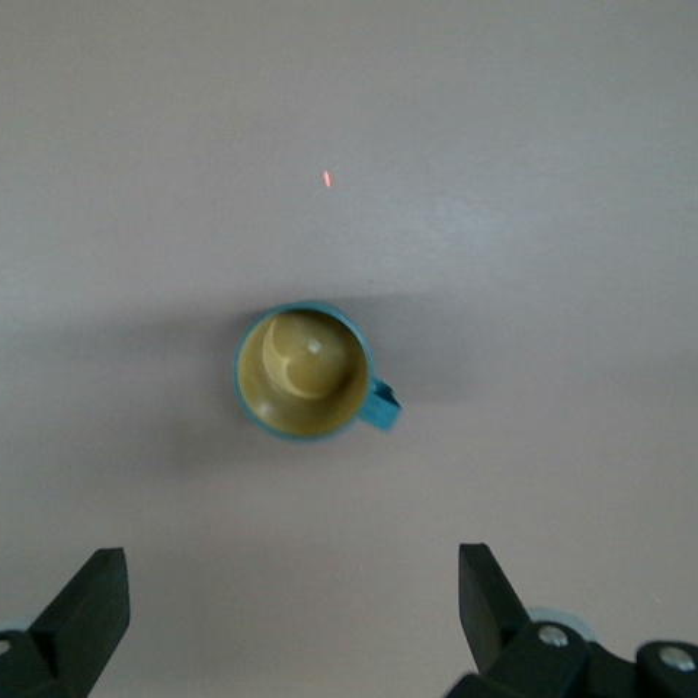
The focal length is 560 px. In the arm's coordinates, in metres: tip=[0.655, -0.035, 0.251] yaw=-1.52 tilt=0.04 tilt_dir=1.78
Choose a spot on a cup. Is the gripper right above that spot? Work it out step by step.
Cup: at (306, 381)
Spot straight below the gripper: (327, 389)
Error right in the image ≈ -0.016 m
Error up in the image ≈ 0.006 m
Image right, in the arm's axes = (cos(yaw), sin(yaw)) = (cos(-1.52), sin(-1.52)) = (0.051, -0.999)
Image up, in the arm's axes = (-sin(yaw), cos(yaw)) = (0.999, 0.051)
Move = error right × image right + error up × image up = -0.016 × (0.051, -0.999) + 0.006 × (0.999, 0.051) = (0.005, 0.016) m
New position = tip + move = (0.655, -0.035) + (0.005, 0.016) = (0.660, -0.019) m
Length of the move = √(0.005² + 0.016²) = 0.017 m
Lined up (within 0.02 m)? 0.017 < 0.02, so yes
